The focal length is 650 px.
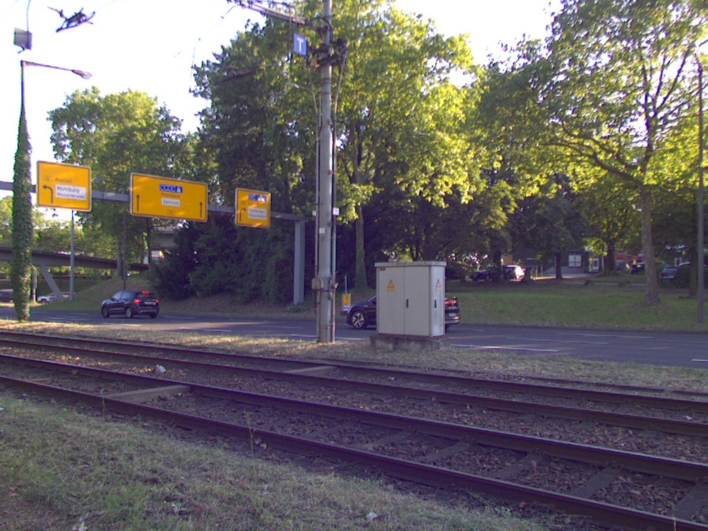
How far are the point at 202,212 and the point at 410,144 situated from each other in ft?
39.1

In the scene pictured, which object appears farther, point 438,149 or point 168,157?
point 168,157

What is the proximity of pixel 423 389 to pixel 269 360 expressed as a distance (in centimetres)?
396

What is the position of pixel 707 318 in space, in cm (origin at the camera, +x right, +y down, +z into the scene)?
(1400, 209, 2695)

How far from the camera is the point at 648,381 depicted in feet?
32.3

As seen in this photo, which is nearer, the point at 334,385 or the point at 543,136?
the point at 334,385

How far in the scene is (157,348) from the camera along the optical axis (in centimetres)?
1645

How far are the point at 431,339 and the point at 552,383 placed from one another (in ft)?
9.94

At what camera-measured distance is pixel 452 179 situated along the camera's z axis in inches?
1494

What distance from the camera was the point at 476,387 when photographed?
401 inches

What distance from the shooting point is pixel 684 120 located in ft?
89.9

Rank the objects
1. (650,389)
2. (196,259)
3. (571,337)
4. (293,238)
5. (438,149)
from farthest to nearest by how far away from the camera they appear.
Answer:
(196,259) > (293,238) > (438,149) > (571,337) > (650,389)

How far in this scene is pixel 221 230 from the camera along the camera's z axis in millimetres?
47518

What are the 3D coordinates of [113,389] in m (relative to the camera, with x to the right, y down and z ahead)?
(-3.68, 1.84, 9.76)

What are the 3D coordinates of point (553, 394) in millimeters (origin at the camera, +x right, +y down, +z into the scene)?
(2815, 1791, 9459)

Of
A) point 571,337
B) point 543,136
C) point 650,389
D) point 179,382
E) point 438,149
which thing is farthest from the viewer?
point 438,149

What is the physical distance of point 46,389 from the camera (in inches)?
354

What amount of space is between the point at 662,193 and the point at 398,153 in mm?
14083

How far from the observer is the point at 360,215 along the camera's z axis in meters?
40.0

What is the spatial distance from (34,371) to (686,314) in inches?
1015

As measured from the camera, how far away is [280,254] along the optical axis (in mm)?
41720

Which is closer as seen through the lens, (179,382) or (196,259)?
(179,382)

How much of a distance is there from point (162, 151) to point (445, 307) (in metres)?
39.3
